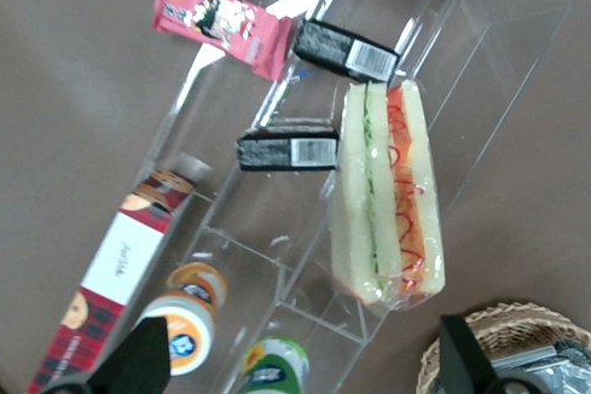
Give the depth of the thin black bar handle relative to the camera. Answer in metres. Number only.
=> thin black bar handle not found
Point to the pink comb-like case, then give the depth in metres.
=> not in view
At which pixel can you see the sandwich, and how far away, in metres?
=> (387, 197), 0.266 m
